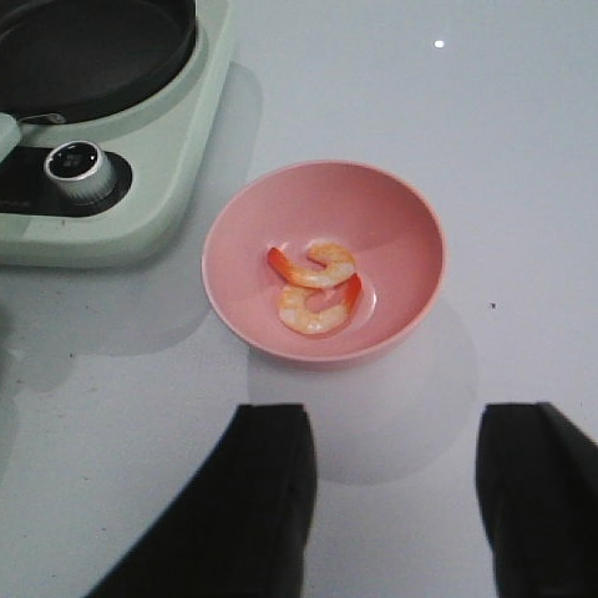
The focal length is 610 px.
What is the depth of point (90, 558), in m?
0.310
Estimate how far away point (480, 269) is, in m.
0.402
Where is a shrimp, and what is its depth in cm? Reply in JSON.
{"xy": [303, 320], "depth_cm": 36.8}
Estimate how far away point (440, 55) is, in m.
0.522
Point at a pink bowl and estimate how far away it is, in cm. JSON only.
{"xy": [350, 204], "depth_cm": 38.4}
